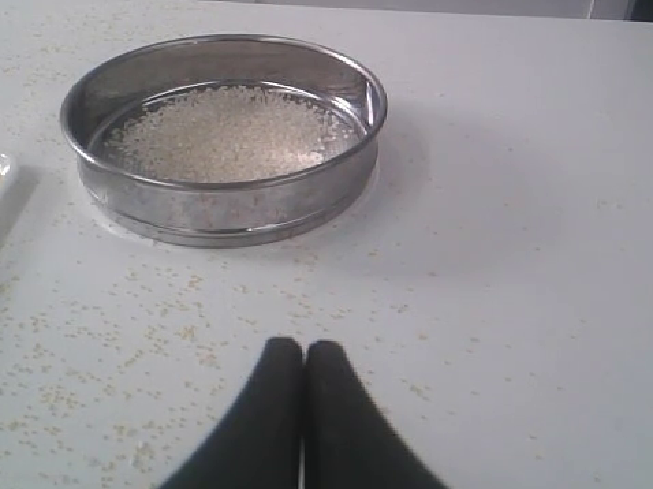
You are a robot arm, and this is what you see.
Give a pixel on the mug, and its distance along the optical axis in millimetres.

Not visible.

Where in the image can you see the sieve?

column 227, row 204

